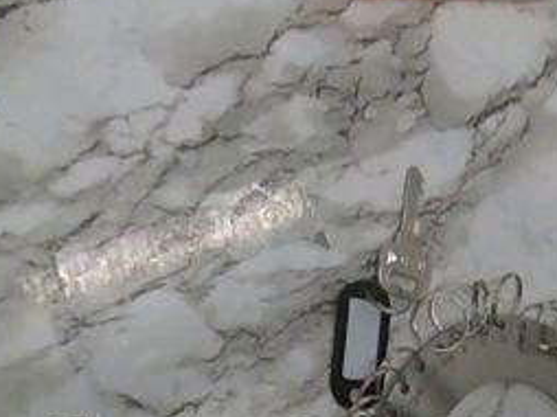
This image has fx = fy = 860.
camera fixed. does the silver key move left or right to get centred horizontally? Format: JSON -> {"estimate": "left"}
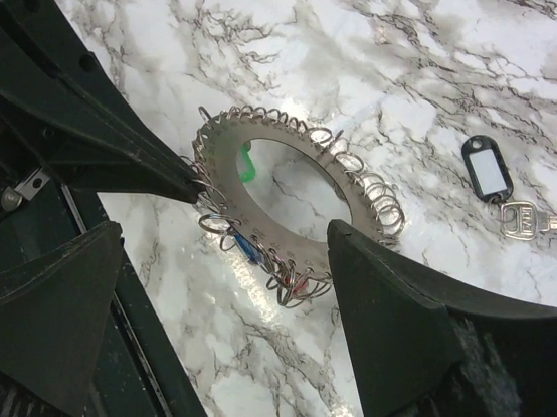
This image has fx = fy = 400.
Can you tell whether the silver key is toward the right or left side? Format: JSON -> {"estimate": "right"}
